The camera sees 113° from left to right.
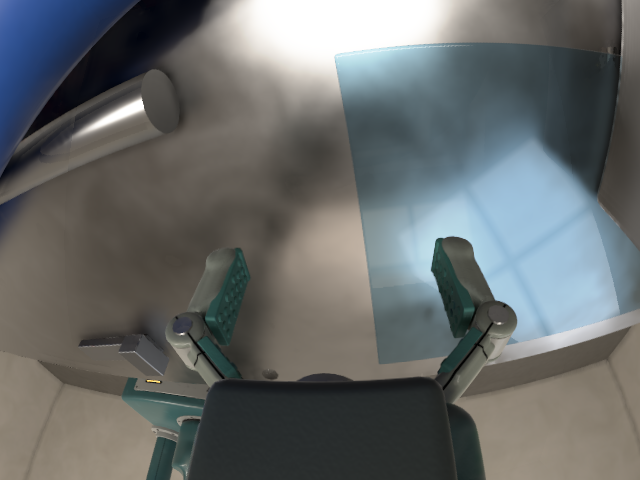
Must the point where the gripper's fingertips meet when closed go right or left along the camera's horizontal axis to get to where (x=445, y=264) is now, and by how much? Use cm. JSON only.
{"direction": "right", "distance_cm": 3.5}

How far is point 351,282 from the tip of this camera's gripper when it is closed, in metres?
0.102

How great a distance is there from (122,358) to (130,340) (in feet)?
0.198

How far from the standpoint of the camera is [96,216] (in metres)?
0.192

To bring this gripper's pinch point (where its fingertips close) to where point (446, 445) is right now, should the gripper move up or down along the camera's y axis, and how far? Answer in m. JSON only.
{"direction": "down", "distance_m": 0.017}

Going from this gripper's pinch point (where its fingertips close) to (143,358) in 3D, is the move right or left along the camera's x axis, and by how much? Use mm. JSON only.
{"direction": "left", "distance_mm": 172}

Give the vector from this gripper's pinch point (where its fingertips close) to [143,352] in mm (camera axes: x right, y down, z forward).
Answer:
(-173, 99, 142)

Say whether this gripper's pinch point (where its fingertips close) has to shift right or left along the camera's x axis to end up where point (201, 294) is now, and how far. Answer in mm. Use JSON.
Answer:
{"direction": "left", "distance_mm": 45}

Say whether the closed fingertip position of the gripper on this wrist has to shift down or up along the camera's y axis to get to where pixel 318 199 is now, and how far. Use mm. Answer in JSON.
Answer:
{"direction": "up", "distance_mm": 29}

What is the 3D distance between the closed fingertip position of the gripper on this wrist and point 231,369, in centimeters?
5.8

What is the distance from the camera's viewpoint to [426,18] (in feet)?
0.379

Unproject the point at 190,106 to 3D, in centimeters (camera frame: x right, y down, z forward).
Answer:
(-6.5, -6.8, 14.6)

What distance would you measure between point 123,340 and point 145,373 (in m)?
0.041

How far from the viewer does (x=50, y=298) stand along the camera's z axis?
264mm

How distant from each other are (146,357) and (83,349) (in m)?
0.126

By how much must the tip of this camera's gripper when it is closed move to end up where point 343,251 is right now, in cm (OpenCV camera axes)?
(0.8, 0.1, 8.1)

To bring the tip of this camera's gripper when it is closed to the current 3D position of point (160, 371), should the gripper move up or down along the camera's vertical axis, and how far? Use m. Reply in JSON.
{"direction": "down", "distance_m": 0.123}

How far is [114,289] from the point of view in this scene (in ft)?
0.790

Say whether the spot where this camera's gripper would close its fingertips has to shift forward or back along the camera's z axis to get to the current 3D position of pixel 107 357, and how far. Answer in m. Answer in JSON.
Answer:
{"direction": "forward", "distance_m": 0.184}

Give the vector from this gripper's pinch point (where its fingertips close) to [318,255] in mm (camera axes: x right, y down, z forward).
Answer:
(-8, 3, 84)
